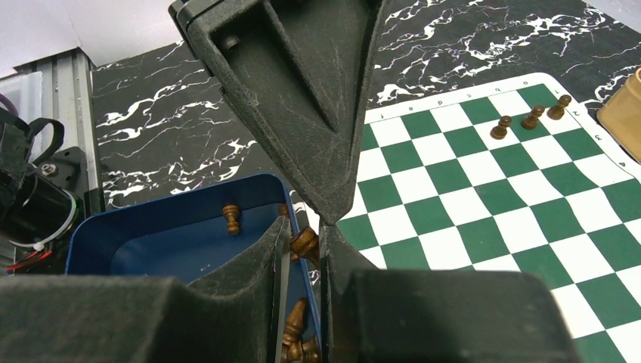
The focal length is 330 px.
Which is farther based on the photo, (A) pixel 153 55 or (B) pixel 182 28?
(A) pixel 153 55

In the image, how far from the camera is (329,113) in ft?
0.387

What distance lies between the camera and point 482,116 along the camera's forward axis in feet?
1.233

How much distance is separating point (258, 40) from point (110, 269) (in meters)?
0.298

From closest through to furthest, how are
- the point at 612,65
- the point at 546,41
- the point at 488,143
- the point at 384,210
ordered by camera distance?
the point at 384,210, the point at 488,143, the point at 612,65, the point at 546,41

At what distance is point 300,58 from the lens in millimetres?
112

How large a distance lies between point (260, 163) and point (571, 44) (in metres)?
0.440

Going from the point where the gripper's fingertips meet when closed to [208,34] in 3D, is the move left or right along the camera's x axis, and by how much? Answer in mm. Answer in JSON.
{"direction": "left", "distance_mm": 25}

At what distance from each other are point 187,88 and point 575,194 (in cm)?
47.0

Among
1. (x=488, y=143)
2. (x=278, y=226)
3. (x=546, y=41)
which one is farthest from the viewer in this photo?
(x=546, y=41)

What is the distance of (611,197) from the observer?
0.310 m

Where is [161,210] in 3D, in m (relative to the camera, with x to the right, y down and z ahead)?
(-0.145, 0.023, 0.296)

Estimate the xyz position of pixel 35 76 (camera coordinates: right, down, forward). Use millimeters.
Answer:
(-427, -163, 486)

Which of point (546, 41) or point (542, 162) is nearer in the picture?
point (542, 162)

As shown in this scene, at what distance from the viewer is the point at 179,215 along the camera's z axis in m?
0.311

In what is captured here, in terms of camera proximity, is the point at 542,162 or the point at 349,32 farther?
the point at 542,162

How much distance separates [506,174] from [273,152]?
299mm

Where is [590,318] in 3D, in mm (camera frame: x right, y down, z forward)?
(215, 106, 258)

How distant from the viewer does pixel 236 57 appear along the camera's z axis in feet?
0.346

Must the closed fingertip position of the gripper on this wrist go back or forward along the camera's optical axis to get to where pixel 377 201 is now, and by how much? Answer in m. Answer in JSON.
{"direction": "forward", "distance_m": 0.179}

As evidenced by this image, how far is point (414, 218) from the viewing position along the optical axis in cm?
31.5

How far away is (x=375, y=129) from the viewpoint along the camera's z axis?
37.8cm

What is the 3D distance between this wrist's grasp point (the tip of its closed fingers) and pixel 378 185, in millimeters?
201

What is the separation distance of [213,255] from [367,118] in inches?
8.96

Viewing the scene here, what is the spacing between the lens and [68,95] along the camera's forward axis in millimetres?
458

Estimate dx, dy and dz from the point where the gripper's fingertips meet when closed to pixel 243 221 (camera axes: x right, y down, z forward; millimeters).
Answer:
(-70, 19, 177)

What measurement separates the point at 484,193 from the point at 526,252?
6.5 cm
